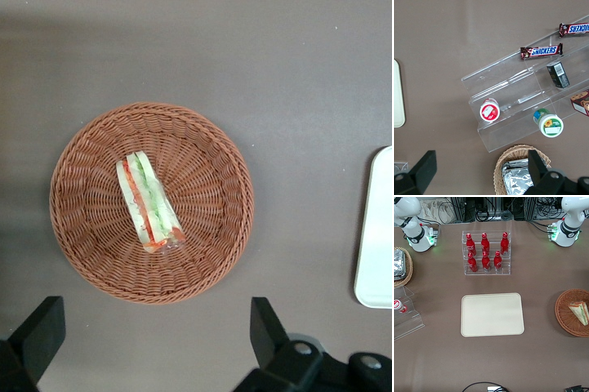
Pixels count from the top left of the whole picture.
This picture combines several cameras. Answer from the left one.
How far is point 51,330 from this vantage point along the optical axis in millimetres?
129

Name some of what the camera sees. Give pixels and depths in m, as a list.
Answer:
- basket [206,156]: 0.480 m
- sandwich [147,205]: 0.404 m

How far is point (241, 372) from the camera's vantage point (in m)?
0.548

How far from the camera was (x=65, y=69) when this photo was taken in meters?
0.470

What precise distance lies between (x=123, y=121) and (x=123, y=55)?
0.110 m

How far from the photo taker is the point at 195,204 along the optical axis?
1.597 ft

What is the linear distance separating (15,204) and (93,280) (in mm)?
181

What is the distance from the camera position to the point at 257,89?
48.0 centimetres

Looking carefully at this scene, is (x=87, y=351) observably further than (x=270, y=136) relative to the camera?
Yes

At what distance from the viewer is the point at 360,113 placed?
0.489 metres

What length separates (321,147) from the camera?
1.624 feet

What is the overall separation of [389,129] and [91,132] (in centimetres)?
44.3

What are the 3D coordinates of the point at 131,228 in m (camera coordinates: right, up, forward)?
(-0.100, -0.050, 0.491)

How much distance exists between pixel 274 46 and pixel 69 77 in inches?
12.13

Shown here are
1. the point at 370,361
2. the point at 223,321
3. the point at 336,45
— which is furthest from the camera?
the point at 223,321

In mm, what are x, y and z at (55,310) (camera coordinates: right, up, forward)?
(-61, -50, 134)

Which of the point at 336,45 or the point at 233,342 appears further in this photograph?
the point at 233,342

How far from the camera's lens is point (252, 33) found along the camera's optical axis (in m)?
0.469
